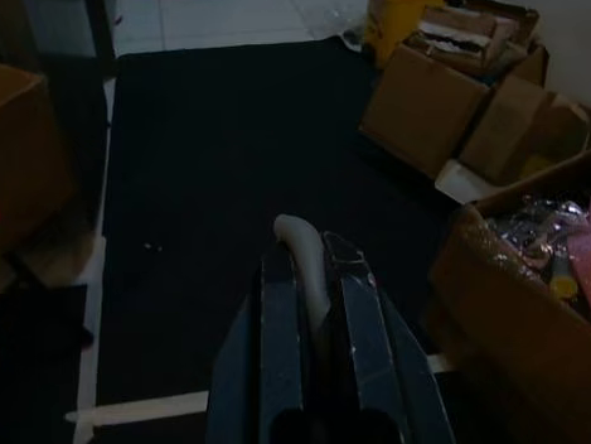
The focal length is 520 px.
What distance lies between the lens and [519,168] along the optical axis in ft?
3.566

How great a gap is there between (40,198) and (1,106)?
151 millimetres

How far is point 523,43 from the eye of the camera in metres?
1.181

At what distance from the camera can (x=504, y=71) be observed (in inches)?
44.70

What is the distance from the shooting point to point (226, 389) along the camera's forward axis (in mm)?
71

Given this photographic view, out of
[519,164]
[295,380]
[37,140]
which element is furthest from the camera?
[519,164]

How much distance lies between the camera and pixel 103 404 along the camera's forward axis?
35.53 inches

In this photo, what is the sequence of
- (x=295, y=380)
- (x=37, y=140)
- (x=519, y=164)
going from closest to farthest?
(x=295, y=380) < (x=37, y=140) < (x=519, y=164)

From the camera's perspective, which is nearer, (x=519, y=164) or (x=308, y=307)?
(x=308, y=307)

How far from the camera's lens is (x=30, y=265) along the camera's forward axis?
110.7 cm

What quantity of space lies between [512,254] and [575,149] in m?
0.483

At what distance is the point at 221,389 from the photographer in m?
0.071

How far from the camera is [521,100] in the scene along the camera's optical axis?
41.60 inches

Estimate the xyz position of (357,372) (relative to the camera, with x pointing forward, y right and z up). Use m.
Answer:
(0.071, 0.008, -0.020)

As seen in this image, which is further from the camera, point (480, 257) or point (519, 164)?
point (519, 164)

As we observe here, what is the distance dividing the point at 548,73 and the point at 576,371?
0.798m

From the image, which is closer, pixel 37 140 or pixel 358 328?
pixel 358 328

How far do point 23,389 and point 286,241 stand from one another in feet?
3.252

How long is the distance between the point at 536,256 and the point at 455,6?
0.795 m

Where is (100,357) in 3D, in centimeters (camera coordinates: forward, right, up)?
(96.0, -36.3, -25.1)

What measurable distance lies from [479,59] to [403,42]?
0.197 meters

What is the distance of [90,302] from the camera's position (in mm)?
1042

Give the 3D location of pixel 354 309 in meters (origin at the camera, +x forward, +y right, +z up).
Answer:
(0.080, 0.009, -0.013)
